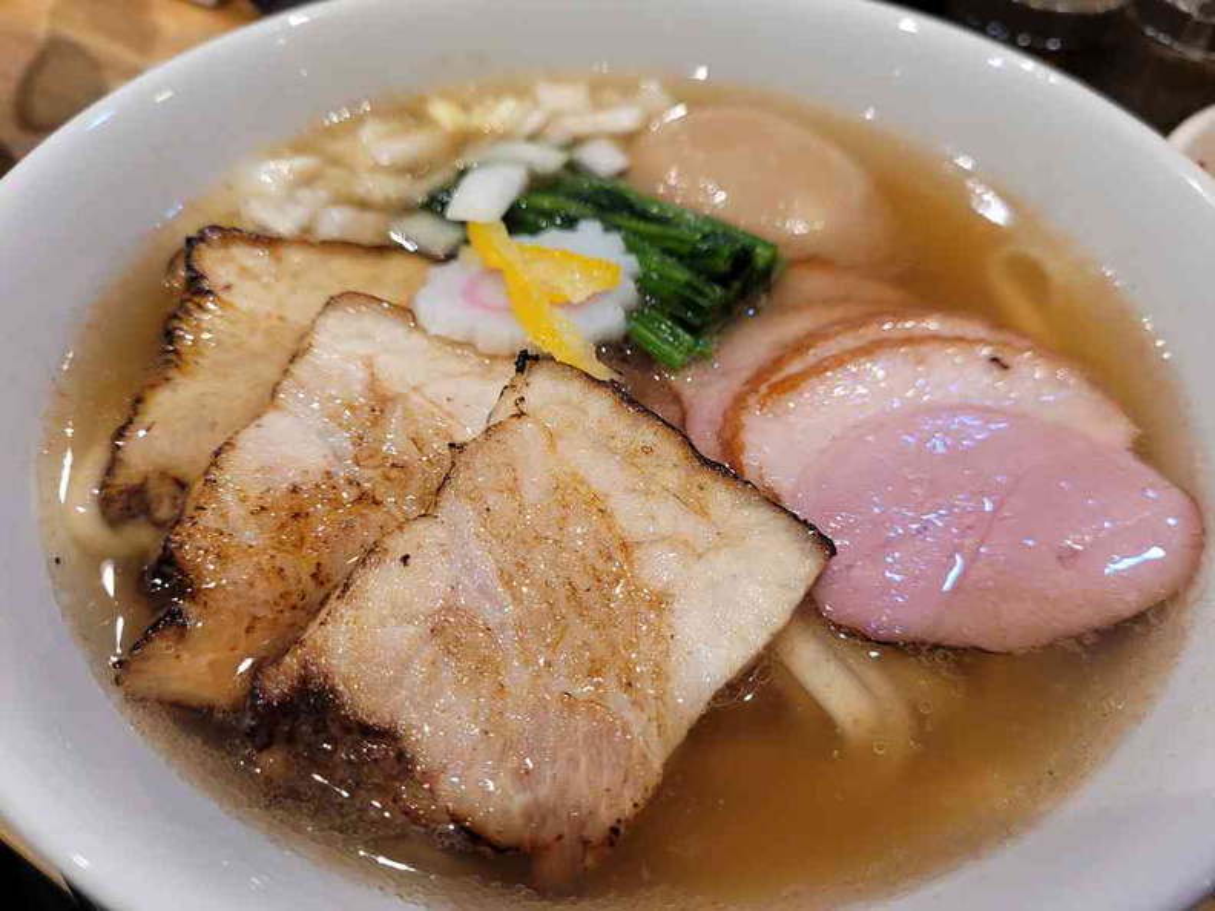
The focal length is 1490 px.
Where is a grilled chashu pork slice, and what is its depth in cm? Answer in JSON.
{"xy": [543, 628], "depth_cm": 20.5}
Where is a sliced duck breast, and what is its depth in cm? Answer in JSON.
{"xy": [991, 529], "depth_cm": 23.1}
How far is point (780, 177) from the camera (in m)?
0.289
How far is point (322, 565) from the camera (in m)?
0.215
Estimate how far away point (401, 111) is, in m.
0.302
